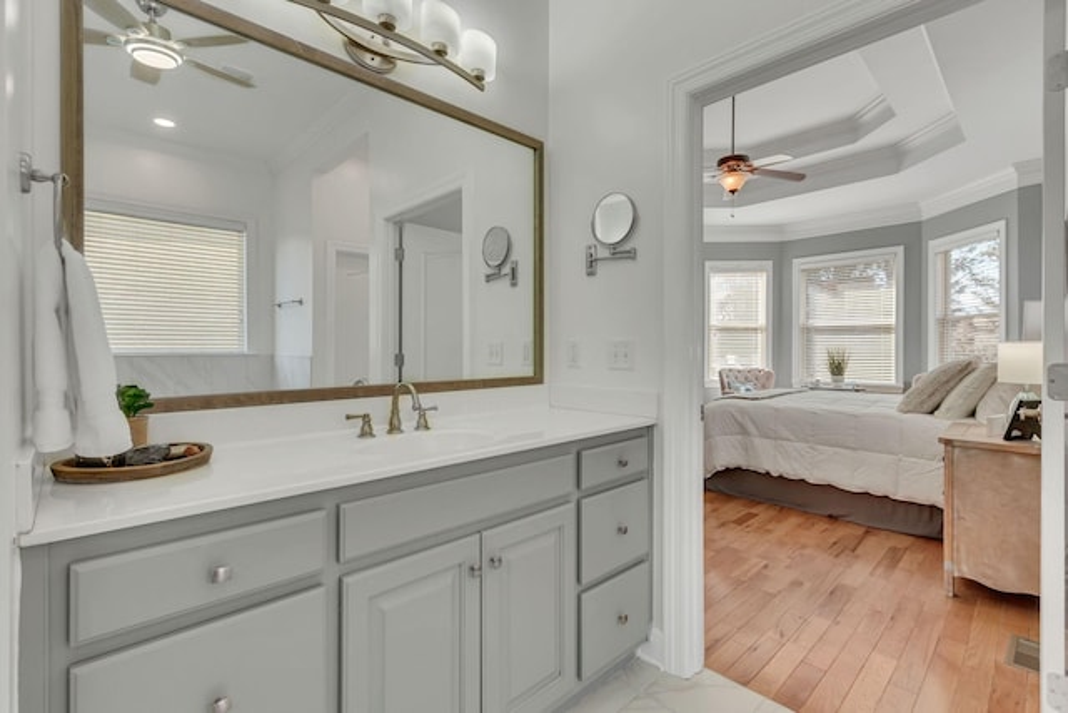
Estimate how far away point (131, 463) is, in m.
1.041
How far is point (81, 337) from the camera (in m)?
0.907
